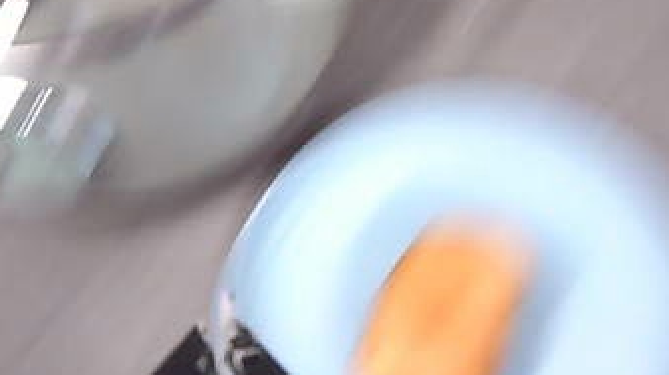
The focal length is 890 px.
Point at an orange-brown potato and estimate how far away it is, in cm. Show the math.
Pixel: (435, 340)
Opposite edges: (376, 306), (503, 351)
Apparent size = √((503 - 376)² + (351 - 306)²) = 135 px
Real size ≈ 5.1 cm
Distance from the camera = focal length · real size / apparent size = 890 · 5.1 / 135 = 33.6 cm
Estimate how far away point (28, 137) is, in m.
0.368
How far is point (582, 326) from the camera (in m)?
0.387
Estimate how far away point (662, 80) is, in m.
0.439
